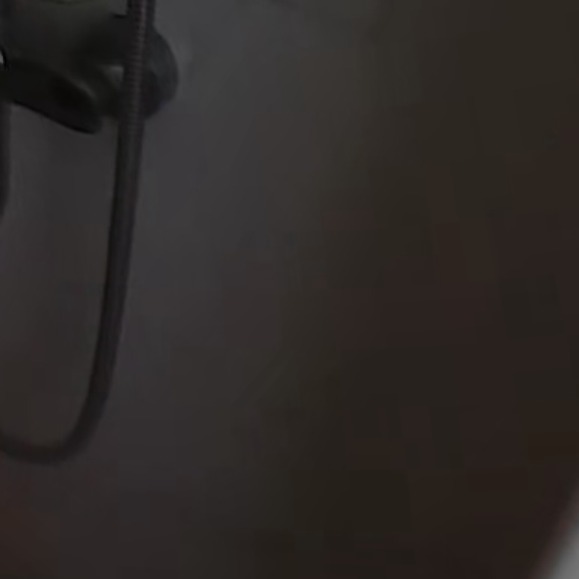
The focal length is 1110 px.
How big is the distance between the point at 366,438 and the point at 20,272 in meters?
0.310

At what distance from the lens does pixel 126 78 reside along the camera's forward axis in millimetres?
626

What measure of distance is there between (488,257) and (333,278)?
0.104m

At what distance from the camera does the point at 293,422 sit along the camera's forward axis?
824 mm

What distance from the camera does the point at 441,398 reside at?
2.528 ft

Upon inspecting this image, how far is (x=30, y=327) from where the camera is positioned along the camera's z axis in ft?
2.983

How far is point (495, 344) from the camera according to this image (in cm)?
73.8

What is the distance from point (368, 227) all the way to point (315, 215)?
34mm

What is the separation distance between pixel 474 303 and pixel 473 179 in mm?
96

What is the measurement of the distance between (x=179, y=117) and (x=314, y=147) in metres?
0.087

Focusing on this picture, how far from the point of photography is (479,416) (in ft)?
2.529

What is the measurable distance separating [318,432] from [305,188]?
0.676ft

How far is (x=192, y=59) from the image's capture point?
641 mm

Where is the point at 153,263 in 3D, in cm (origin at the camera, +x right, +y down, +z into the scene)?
(-9.5, -1.8, 77.7)

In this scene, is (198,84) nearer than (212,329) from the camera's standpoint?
Yes

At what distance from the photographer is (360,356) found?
0.772 m

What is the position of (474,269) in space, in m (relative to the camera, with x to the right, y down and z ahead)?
(0.116, -0.013, 0.709)

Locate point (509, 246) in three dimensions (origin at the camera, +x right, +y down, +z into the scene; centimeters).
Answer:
(13.2, -2.6, 68.5)

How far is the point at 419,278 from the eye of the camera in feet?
2.368

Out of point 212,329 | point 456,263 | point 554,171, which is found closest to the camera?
point 554,171

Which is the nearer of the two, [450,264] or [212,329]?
[450,264]

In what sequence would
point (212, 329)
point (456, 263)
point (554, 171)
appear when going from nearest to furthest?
point (554, 171)
point (456, 263)
point (212, 329)

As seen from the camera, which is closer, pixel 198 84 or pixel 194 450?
pixel 198 84
